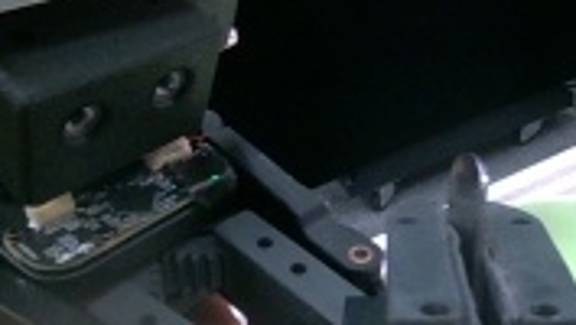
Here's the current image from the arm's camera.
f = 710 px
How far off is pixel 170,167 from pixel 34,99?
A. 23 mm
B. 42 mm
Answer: B.
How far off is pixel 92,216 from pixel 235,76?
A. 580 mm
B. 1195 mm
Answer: B.
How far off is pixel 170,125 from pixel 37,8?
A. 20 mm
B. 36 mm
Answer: B.
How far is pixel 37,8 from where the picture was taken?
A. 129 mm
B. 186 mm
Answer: A.
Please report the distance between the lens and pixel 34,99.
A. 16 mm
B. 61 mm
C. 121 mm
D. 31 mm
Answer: C.
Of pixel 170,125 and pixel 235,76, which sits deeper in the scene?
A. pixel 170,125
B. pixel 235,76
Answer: B.
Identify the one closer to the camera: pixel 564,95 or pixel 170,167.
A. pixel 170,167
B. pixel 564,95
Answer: A.
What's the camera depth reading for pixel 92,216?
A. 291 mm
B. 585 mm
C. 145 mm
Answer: C.
